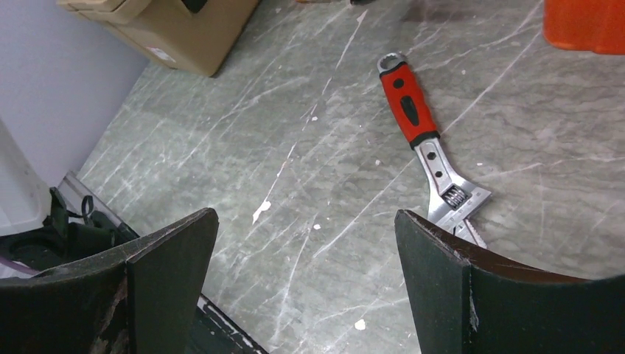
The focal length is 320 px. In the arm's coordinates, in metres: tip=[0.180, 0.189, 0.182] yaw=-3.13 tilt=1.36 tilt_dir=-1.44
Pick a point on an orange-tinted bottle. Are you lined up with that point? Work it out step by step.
Orange-tinted bottle: pixel (582, 22)
Spot straight below the gripper: (405, 272)
Offset right in the picture ≈ 0.180 m
Offset up in the picture ≈ 0.183 m
Picture right, in the arm's axes = (cos(yaw), sin(yaw)) = (cos(-3.13), sin(-3.13)) = (-1.000, -0.012)
Picture up, in the arm's axes = (-sin(yaw), cos(yaw)) = (0.012, -1.000)
Move = offset right × picture right + offset up × picture up = 0.180 × (-1.000, -0.012) + 0.183 × (0.012, -1.000) = (-0.178, -0.185) m
Goal = tip + move = (0.180, 0.189) + (-0.178, -0.185) = (0.002, 0.004) m
Length of the move = √((-0.178)² + (-0.185)²) = 0.257 m
Lined up (within 0.02 m)? 0.257 ≥ 0.02, so no
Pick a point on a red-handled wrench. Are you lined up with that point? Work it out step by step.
Red-handled wrench: pixel (456, 197)
Spot straight below the gripper: (405, 272)
Offset right in the picture ≈ 0.055 m
Offset up in the picture ≈ 0.057 m
Picture right, in the arm's axes = (cos(yaw), sin(yaw)) = (cos(-3.13), sin(-3.13)) = (-1.000, -0.012)
Picture up, in the arm's axes = (-sin(yaw), cos(yaw)) = (0.012, -1.000)
Move = offset right × picture right + offset up × picture up = 0.055 × (-1.000, -0.012) + 0.057 × (0.012, -1.000) = (-0.054, -0.058) m
Goal = tip + move = (0.180, 0.189) + (-0.054, -0.058) = (0.126, 0.131) m
Length of the move = √((-0.054)² + (-0.058)²) = 0.079 m
Lined up (within 0.02 m)? 0.079 ≥ 0.02, so no
